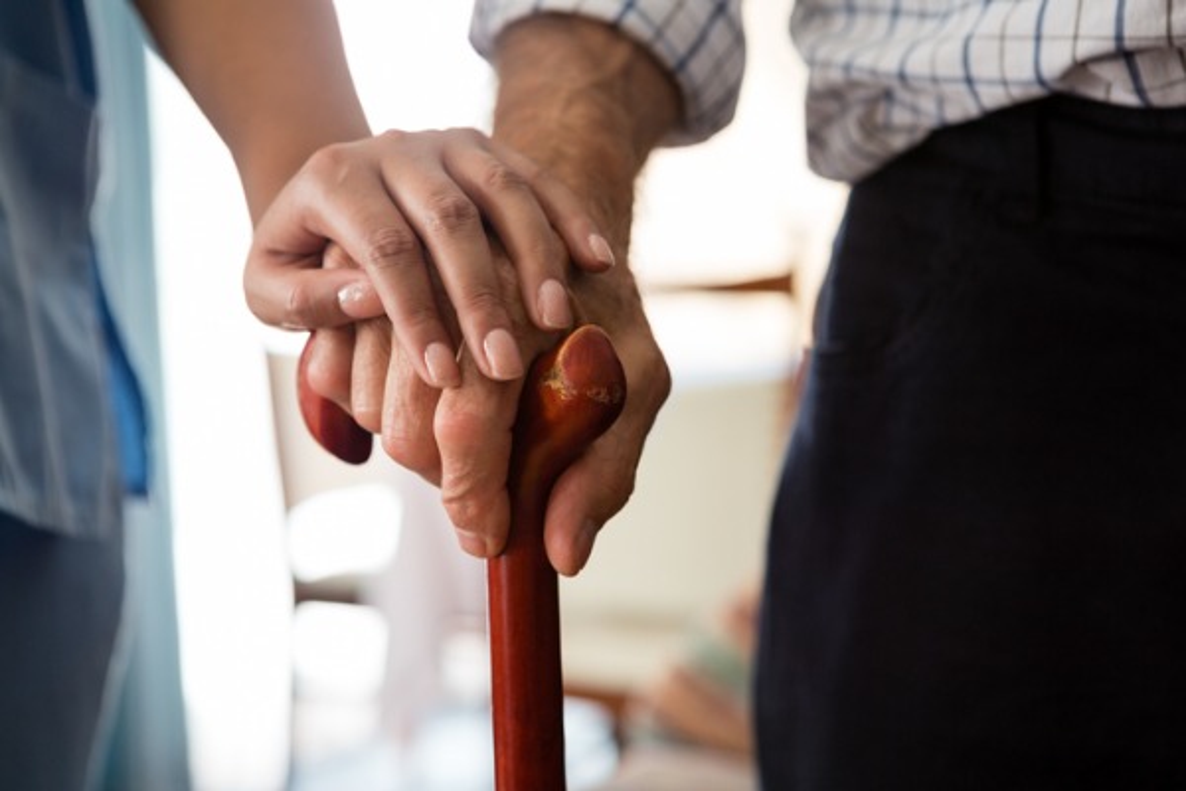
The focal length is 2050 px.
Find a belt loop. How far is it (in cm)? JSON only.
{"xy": [1026, 163], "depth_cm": 93.5}
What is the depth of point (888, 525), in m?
0.985
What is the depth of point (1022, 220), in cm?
94.3
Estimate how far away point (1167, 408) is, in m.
0.925
